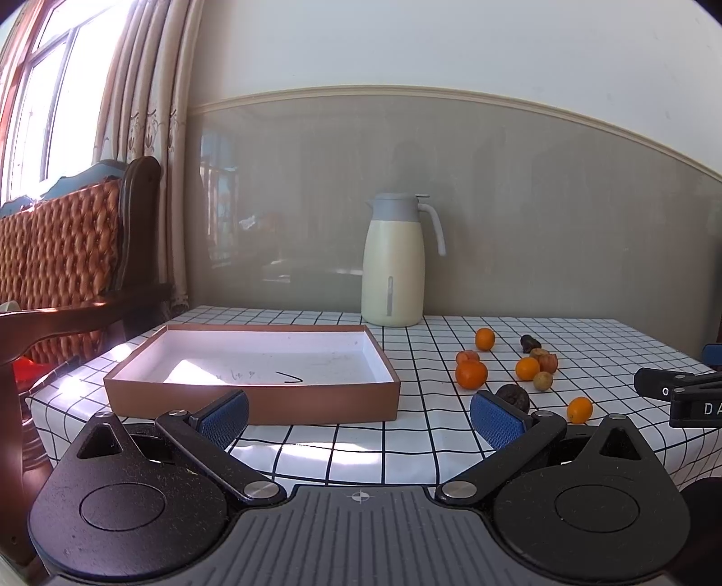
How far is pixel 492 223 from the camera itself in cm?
76.4

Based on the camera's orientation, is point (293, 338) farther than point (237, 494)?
Yes

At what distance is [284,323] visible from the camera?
698 millimetres

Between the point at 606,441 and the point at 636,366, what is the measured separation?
0.580 m

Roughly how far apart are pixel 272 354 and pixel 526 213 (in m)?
0.680

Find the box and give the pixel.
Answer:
[253,396]

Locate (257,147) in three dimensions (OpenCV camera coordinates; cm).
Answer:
(-26.5, -41.8, 76.2)

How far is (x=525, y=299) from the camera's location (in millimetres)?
797

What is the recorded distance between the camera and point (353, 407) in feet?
1.110

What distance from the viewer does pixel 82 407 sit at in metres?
0.297

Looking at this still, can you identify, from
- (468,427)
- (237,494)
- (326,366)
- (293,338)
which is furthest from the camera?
(293,338)

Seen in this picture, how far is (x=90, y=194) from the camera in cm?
63.5

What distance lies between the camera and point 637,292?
76.3cm

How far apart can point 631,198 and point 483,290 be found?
0.566m

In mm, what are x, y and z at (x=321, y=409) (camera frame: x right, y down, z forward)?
(-40, 100, 334)

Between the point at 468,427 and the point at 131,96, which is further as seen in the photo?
the point at 131,96

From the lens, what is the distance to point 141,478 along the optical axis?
0.055 metres

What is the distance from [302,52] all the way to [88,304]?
806mm
